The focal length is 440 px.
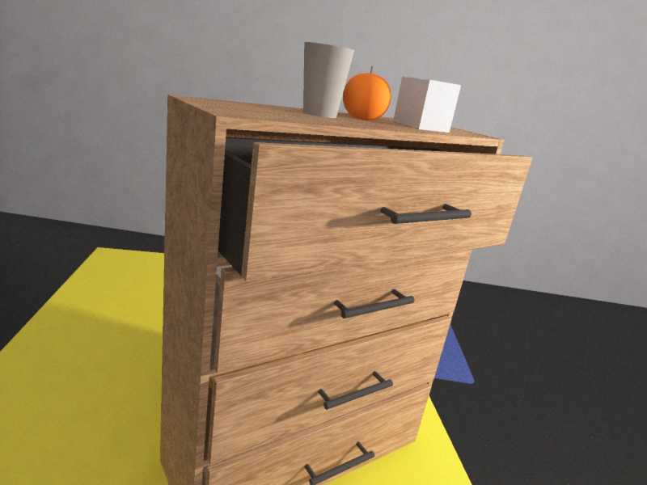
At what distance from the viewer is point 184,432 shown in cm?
62.0

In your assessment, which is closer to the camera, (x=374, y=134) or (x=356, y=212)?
(x=356, y=212)

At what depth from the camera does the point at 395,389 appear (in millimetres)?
773

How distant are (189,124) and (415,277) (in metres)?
0.396

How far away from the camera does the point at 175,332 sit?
61.5cm

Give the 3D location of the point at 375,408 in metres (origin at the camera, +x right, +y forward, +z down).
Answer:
(0.091, 0.762, 0.290)

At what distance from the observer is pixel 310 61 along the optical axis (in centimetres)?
56.2

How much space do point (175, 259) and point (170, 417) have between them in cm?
27.5

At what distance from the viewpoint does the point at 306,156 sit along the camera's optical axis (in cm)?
42.3

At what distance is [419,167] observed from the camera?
51.5 centimetres

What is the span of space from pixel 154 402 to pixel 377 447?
45.7cm

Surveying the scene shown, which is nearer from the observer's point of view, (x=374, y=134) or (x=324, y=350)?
(x=374, y=134)

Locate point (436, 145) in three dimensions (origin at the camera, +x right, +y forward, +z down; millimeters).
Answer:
(204, 789, -176)

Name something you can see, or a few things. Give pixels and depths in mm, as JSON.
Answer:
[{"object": "box", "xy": [426, 104], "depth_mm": 620}, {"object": "cup", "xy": [324, 78], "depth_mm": 563}]

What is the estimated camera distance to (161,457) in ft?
2.503

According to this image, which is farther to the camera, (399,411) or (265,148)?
(399,411)

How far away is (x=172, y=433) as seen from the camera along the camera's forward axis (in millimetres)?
680

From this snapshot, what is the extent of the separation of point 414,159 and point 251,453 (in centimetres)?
47.2
